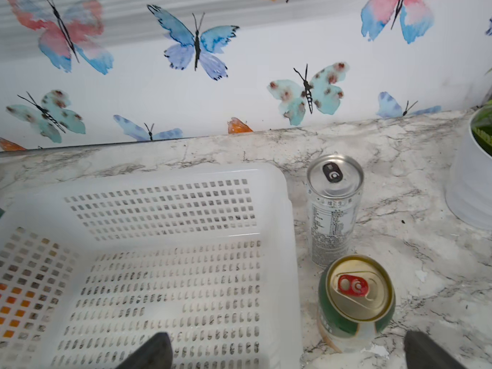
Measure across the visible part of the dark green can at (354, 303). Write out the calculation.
True size ≈ 5.9 cm
Edges: (318, 302), (395, 305)
Size in pixels = sqrt((395 - 318)^2 + (305 - 302)^2) = 77 px
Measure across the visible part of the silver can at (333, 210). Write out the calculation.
True size ≈ 4.8 cm
Edges: (307, 207), (356, 213)
Size in pixels = sqrt((356 - 307)^2 + (213 - 207)^2) = 49 px
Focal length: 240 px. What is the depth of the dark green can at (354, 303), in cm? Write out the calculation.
Depth = focal length * true size / size in pixels = 240 * 5.9 / 77 = 18.4 cm
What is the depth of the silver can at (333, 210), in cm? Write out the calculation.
Depth = focal length * true size / size in pixels = 240 * 4.8 / 49 = 23.5 cm
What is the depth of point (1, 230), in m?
0.273
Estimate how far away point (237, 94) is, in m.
0.474
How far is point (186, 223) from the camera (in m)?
0.351
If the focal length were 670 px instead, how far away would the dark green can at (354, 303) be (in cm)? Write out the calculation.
Depth = focal length * true size / size in pixels = 670 * 5.9 / 77 = 51.3 cm
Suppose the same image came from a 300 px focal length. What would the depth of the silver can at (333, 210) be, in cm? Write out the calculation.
Depth = focal length * true size / size in pixels = 300 * 4.8 / 49 = 29.4 cm
